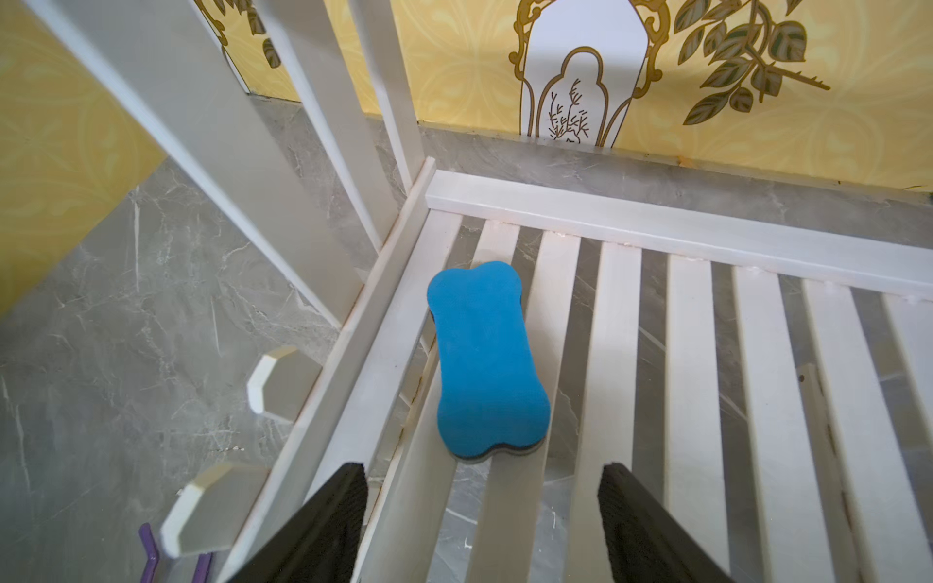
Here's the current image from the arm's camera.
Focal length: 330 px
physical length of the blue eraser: 6.8 centimeters
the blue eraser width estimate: 3.4 centimeters
